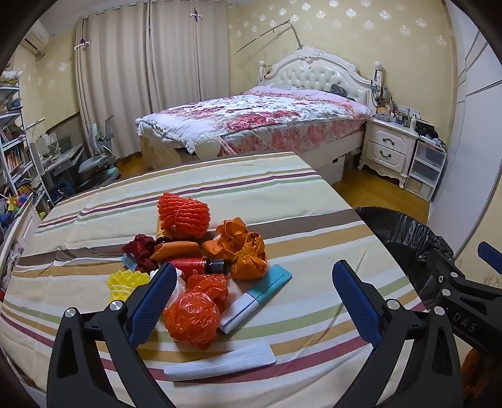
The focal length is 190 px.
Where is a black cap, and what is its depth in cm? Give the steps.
Location: (216, 265)
Endpoints: (206, 266), (228, 267)
Size in the image = sqrt((228 - 206)^2 + (267 - 266)^2) = 22 px
Real size ≈ 2.3 cm
Depth = focal length * real size / size in the image = 190 * 2.3 / 22 = 19.9 cm
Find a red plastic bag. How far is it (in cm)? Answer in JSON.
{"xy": [192, 319], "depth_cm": 12.3}
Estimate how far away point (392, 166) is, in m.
1.44
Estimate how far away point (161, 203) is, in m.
0.23
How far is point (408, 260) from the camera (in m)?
0.32
